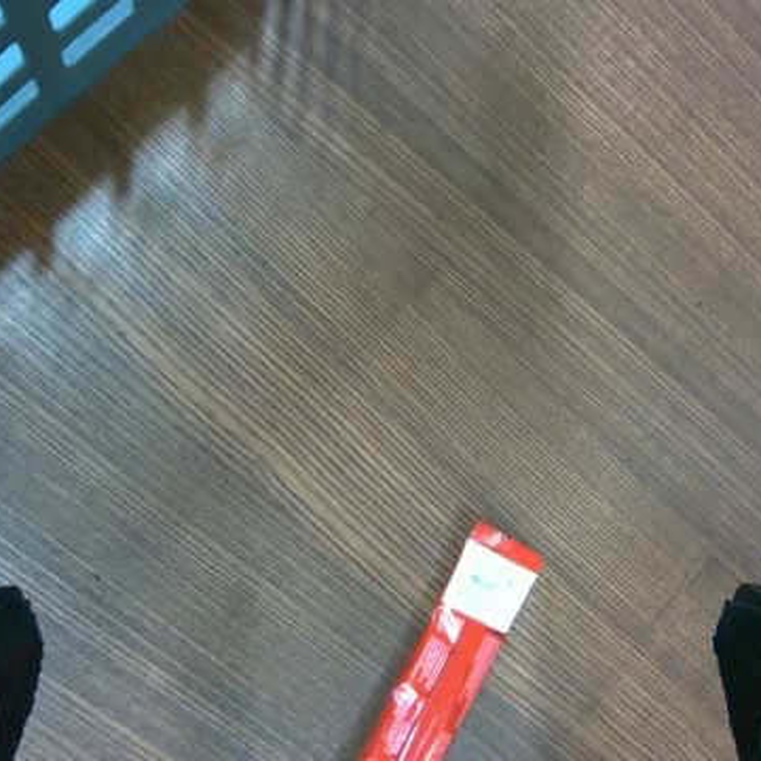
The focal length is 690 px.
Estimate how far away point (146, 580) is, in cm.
23.7
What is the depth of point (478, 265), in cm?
26.9
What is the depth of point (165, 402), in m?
0.241
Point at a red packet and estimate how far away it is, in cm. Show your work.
Location: (495, 571)
Edge pixels: (422, 640), (486, 673)
Size in pixels = sqrt((486 - 422)**2 + (673 - 640)**2) = 72 px
Physical size ~ 2.8 cm
Depth = focal length * physical size / size in pixels = 690 * 2.8 / 72 = 26.8 cm
